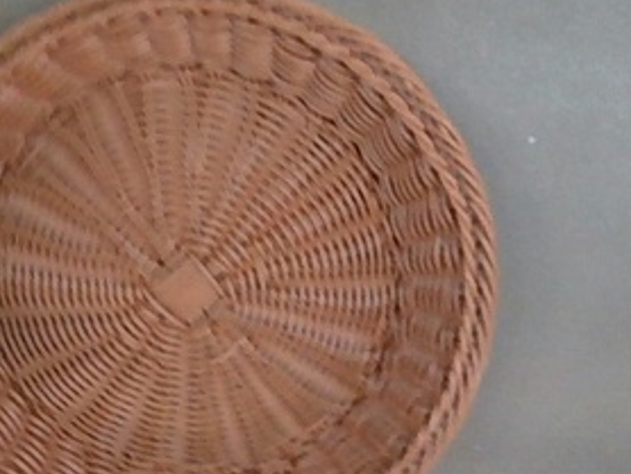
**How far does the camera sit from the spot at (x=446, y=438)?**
Maybe 0.439 meters.

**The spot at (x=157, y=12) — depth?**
The spot at (x=157, y=12) sits about 0.391 meters away.

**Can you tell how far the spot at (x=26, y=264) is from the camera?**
0.444 meters, roughly.

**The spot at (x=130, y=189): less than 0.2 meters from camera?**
No

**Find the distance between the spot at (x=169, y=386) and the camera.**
The spot at (x=169, y=386) sits about 0.463 meters away.

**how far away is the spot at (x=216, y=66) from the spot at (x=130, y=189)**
It's about 0.073 meters.

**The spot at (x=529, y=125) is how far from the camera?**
It's about 0.473 meters away.

